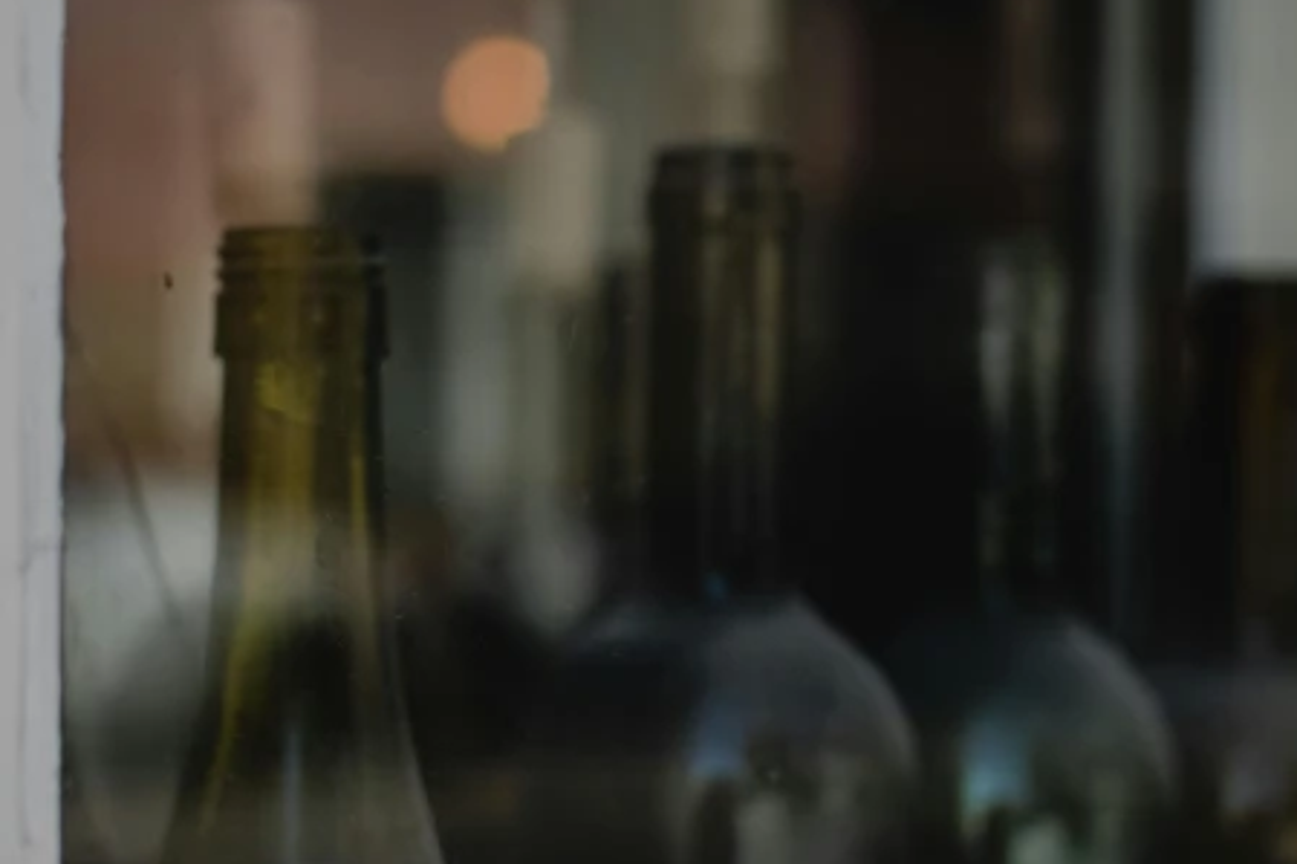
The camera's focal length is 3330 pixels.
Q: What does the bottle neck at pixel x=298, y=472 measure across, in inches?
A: Approx. 1 in.
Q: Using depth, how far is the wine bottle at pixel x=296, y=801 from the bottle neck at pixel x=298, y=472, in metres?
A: Approx. 0.06 m.
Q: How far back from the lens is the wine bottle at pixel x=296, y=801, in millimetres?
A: Approx. 572 mm.
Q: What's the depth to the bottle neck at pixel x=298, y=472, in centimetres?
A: Approx. 57 cm.
